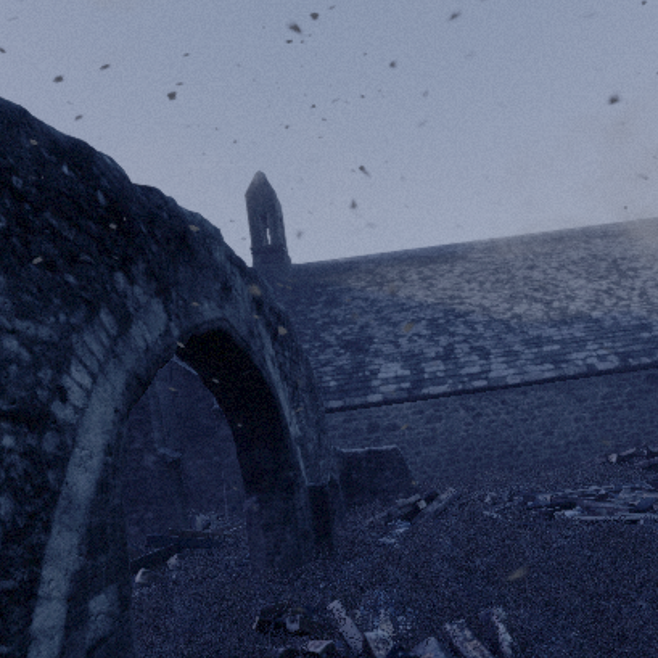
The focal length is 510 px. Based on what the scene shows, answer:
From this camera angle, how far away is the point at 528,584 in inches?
224

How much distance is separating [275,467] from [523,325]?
11491 millimetres

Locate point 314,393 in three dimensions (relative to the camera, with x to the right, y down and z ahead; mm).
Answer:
(-260, 1307, 10163)

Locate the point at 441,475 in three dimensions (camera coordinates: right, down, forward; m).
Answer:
(3.25, 4.23, 14.18)

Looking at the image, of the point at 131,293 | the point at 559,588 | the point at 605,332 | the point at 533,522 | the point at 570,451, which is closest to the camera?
the point at 131,293

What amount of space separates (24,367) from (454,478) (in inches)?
515

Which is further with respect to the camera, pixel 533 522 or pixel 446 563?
pixel 533 522

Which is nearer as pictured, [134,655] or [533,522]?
[134,655]

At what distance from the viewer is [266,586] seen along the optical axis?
6.94 meters

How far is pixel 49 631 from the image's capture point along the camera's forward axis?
2.60 meters

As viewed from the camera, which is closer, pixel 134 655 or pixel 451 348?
pixel 134 655

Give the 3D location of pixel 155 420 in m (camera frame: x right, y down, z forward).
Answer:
(-3.69, 2.02, 11.31)

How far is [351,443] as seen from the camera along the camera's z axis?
14566 mm

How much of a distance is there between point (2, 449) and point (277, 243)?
19529mm

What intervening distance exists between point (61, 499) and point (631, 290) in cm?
1870

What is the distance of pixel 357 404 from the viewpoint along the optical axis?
14.6 meters

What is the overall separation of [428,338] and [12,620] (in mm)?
15007

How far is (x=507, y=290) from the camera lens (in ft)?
59.8

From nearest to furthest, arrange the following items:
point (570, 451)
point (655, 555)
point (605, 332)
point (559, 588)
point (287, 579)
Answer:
1. point (559, 588)
2. point (655, 555)
3. point (287, 579)
4. point (570, 451)
5. point (605, 332)

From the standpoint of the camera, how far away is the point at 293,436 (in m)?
8.02

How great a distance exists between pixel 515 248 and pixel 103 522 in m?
20.5

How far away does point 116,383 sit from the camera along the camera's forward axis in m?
3.65

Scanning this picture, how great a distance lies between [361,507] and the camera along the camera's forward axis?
36.8 feet
